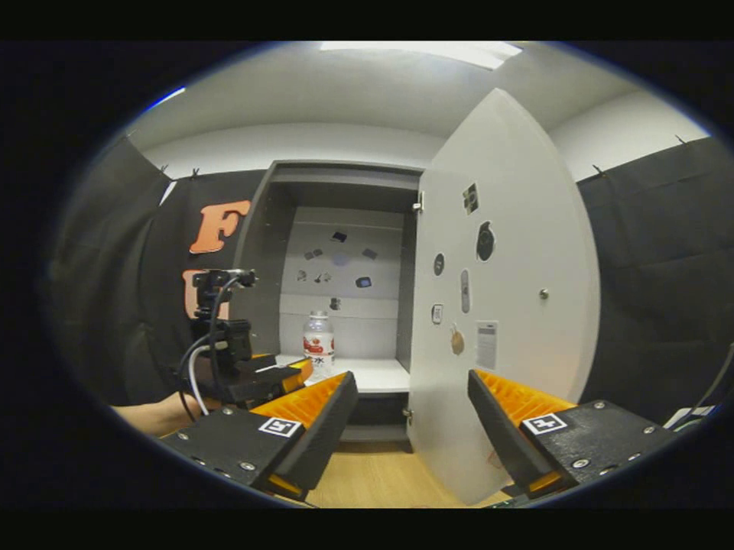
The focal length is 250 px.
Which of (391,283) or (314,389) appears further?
(391,283)

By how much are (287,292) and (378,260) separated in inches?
12.23

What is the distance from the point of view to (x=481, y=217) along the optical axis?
0.773ft

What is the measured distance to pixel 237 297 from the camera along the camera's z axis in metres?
0.43

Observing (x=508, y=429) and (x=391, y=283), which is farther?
(x=391, y=283)

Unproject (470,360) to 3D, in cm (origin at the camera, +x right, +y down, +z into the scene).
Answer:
(10.8, 10.5, 22.9)

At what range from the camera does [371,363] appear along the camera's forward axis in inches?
26.25

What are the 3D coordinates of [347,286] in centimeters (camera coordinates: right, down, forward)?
(-6.1, 3.9, 75.3)

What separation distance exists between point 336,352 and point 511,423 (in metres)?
0.69

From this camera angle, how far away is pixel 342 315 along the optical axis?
2.409ft

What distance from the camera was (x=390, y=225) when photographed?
0.81 m

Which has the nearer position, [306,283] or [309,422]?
[309,422]

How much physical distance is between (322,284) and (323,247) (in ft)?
0.45

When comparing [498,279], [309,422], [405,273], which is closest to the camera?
[309,422]

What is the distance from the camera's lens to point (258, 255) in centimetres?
52.4

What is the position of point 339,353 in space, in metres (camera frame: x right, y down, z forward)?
(-0.093, 0.271, 0.713)

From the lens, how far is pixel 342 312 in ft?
2.41

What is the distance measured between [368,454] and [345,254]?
64.8cm

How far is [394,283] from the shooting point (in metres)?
0.77

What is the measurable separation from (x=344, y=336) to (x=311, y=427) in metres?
0.66

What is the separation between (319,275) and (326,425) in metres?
0.68

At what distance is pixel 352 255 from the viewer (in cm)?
77.5

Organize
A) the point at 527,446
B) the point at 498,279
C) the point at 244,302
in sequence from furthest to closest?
1. the point at 244,302
2. the point at 498,279
3. the point at 527,446
